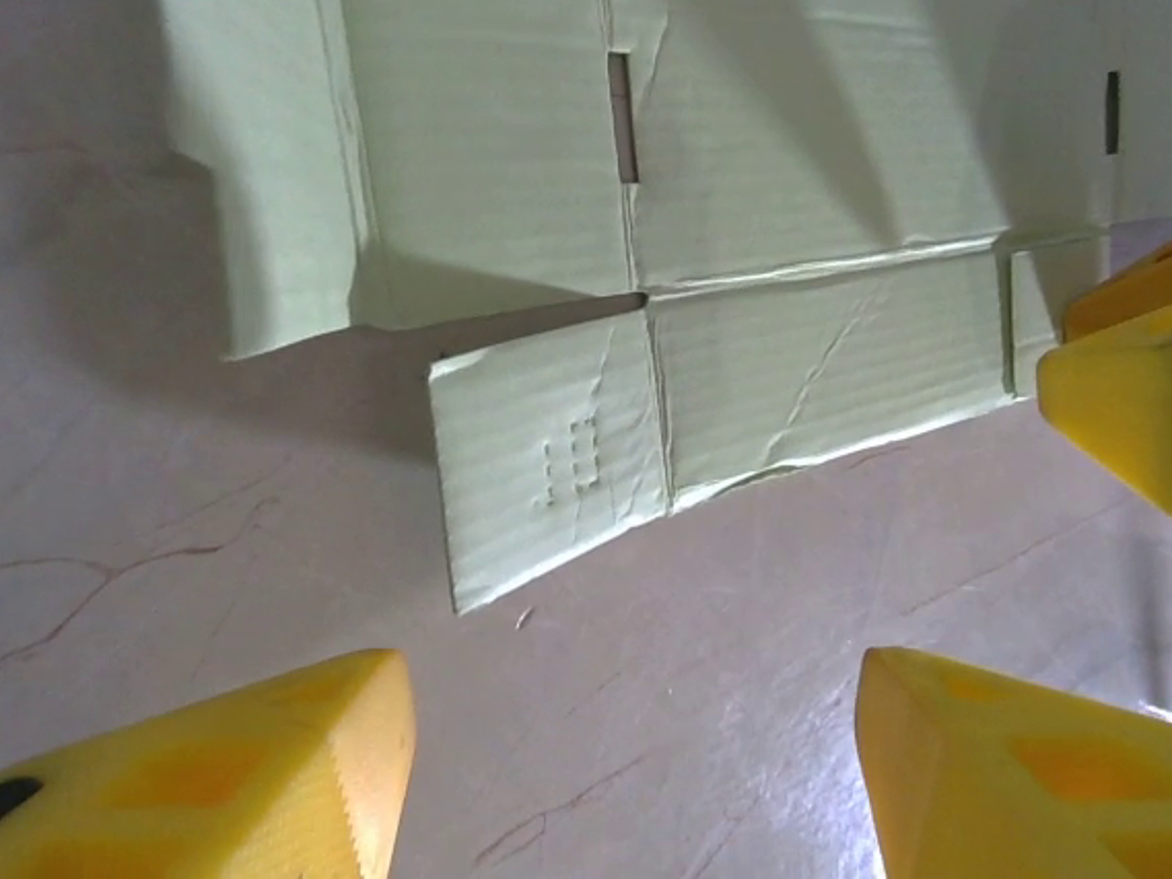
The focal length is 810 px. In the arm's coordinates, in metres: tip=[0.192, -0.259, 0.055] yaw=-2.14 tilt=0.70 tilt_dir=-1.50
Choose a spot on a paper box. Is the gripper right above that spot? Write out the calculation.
Paper box: pixel (847, 126)
Where the gripper would land: (492, 605)
Offset right in the image ≈ 0.072 m
Offset up in the image ≈ 0.080 m
Image right, in the arm's axes = (cos(yaw), sin(yaw)) = (cos(-2.14), sin(-2.14)) = (-0.539, -0.842)
Image up, in the arm's axes = (-sin(yaw), cos(yaw)) = (0.842, -0.539)
Move = offset right × image right + offset up × image up = 0.072 × (-0.539, -0.842) + 0.080 × (0.842, -0.539) = (0.029, -0.104) m
Target = tip + move = (0.192, -0.259) + (0.029, -0.104) = (0.221, -0.363) m
Distance to move = √(0.029² + (-0.104)²) = 0.108 m
Lined up (within 0.02 m)? 0.108 ≥ 0.02, so no
